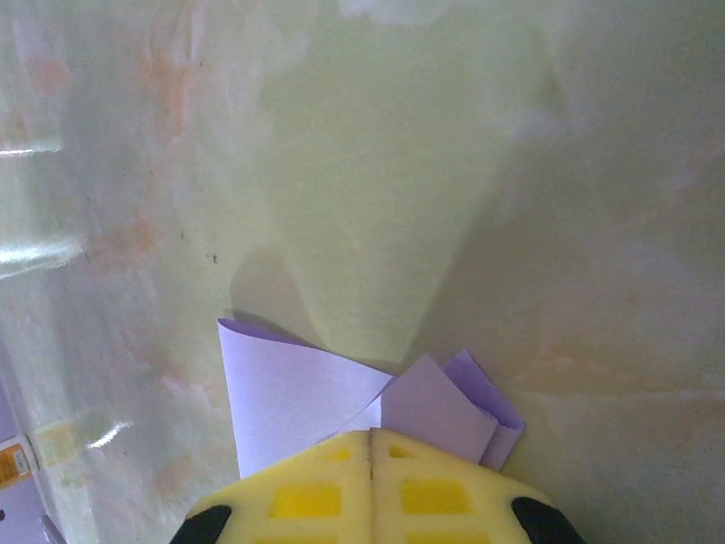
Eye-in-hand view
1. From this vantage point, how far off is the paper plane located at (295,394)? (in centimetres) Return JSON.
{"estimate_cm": 10.7}
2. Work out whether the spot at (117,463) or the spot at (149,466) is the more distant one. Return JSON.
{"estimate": "spot at (117,463)"}
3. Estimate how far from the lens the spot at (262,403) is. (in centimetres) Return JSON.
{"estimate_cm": 11.9}
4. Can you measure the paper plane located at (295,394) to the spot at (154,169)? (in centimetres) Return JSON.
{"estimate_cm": 7.7}
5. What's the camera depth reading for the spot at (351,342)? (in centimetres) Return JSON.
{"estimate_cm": 9.2}
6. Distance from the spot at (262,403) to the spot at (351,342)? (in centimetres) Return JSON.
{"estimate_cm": 4.1}
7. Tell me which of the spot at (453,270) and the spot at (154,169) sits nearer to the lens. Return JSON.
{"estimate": "spot at (453,270)"}
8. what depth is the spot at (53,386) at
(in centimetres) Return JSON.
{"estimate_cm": 32.2}
